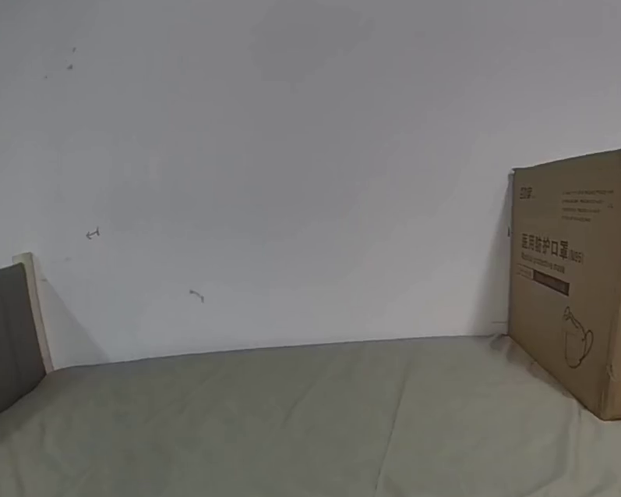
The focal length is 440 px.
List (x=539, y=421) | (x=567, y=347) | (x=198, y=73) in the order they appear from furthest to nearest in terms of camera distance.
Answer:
(x=198, y=73) > (x=567, y=347) > (x=539, y=421)

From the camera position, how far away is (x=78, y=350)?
4.552 feet

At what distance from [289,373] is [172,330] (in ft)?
1.596

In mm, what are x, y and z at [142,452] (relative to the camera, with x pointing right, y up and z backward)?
(-321, -329, -721)

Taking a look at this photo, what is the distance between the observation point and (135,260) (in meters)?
1.345

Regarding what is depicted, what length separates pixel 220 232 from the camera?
4.300 ft

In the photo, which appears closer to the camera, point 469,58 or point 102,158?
point 469,58

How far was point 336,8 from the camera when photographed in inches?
48.13

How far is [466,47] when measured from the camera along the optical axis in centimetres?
119.0

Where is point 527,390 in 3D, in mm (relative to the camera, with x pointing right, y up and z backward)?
(441, -283, -798)

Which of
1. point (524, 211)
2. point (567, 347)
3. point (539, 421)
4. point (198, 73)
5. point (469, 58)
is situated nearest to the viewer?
point (539, 421)

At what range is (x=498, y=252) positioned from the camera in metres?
1.233

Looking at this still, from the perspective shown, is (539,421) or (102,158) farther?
(102,158)

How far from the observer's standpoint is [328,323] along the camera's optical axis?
1297 mm

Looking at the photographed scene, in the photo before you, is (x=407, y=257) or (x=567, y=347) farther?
(x=407, y=257)

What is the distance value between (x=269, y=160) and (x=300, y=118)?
0.140 metres

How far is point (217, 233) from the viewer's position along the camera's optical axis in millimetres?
1312

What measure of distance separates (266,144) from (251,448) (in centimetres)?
84.9

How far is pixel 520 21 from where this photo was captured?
3.796 ft

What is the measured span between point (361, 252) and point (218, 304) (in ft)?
1.468

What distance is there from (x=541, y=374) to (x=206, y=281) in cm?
96.0

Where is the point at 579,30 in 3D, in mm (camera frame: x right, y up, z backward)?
(734, 738, -1131)

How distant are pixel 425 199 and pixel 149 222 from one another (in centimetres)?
81.2
